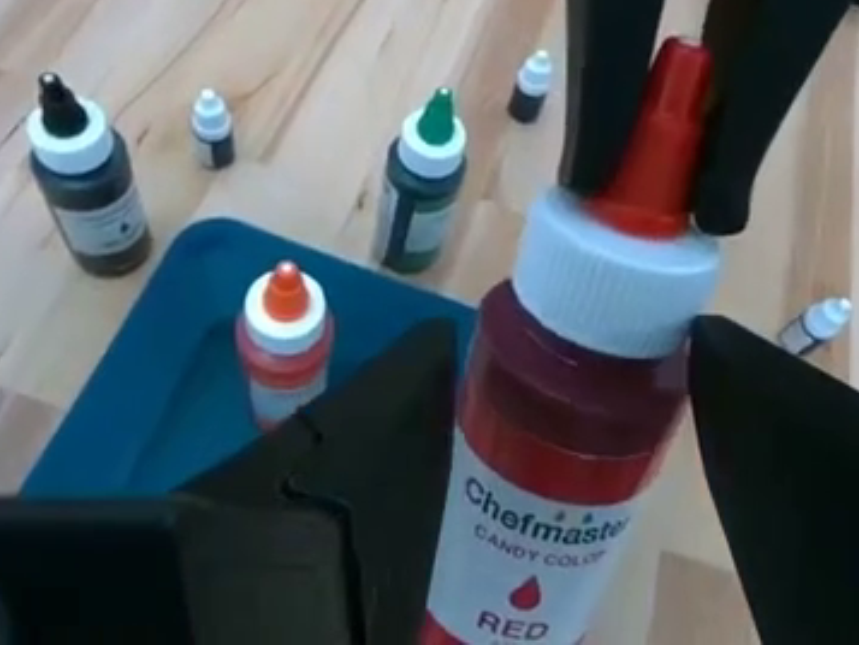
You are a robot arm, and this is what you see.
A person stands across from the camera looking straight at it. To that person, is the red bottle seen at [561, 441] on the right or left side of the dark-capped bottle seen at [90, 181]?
left
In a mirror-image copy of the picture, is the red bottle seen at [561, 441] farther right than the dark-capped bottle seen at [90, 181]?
no
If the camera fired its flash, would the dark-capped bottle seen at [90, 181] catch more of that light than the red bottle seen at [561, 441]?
no
